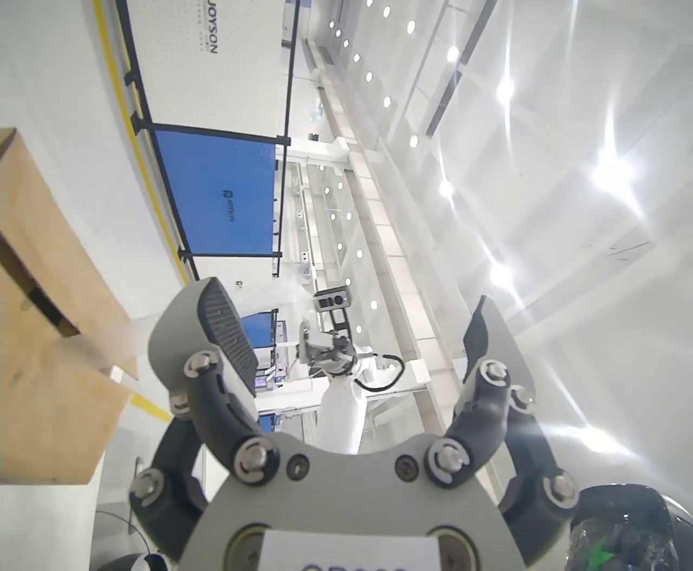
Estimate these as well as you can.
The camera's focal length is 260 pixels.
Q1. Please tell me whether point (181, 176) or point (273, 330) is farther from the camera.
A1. Point (273, 330).

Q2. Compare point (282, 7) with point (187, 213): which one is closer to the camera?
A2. Point (282, 7).

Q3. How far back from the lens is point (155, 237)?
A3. Approximately 2.26 metres.

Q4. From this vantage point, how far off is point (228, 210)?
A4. Approximately 2.59 metres.

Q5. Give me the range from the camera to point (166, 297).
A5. Approximately 2.51 metres.

